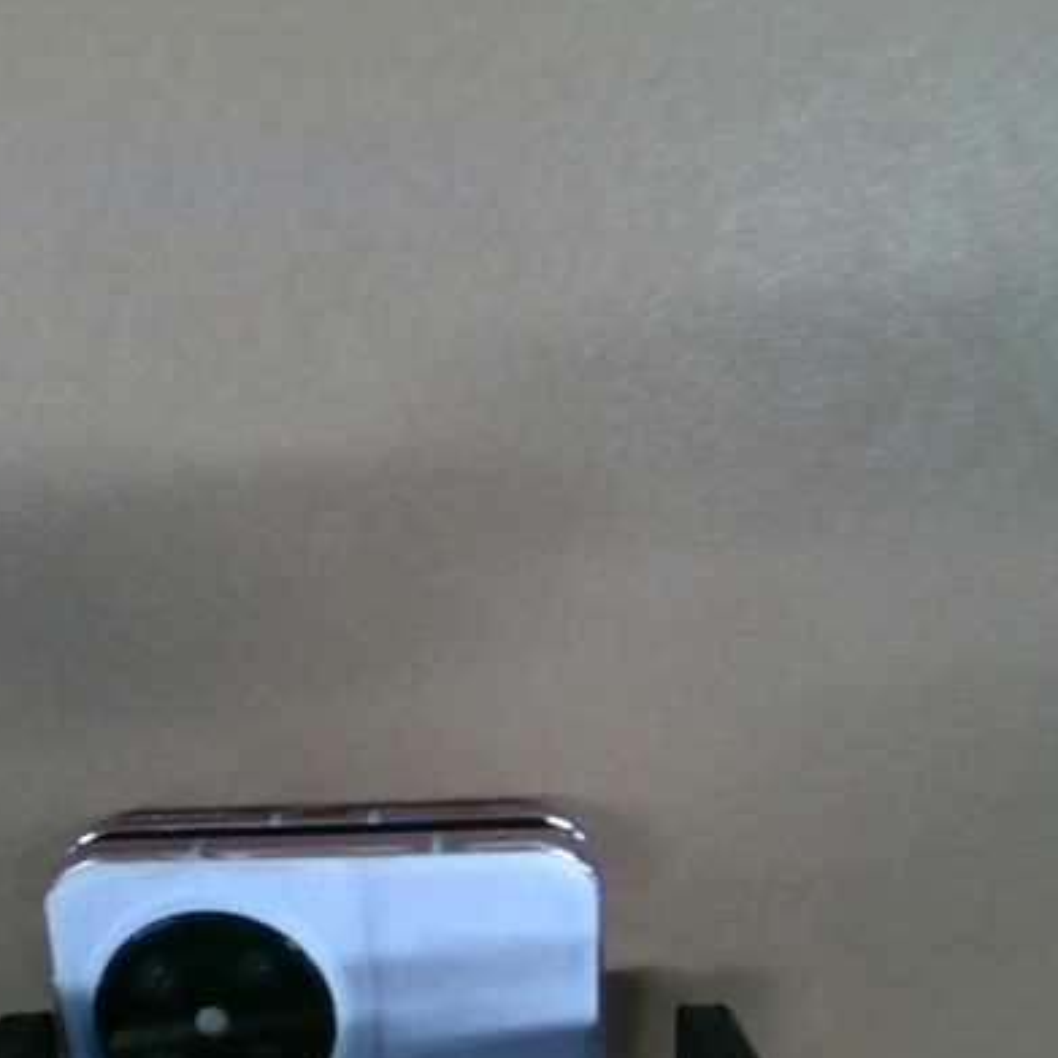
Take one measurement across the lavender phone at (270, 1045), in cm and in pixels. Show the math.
Actual size ≈ 7.0 cm
Edge pixels: (63, 1045), (599, 1045)
Apparent size = 599 - 63 = 536 px
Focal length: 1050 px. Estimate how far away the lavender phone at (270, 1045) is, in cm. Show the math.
Depth = focal length * actual size / apparent size = 1050 * 7.0 / 536 = 13.7 cm
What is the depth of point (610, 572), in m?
0.146
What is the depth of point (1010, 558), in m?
0.145
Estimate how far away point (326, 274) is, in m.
0.137
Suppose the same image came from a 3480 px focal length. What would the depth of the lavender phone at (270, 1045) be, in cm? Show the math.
Depth = focal length * actual size / apparent size = 3480 * 7.0 / 536 = 45.4 cm
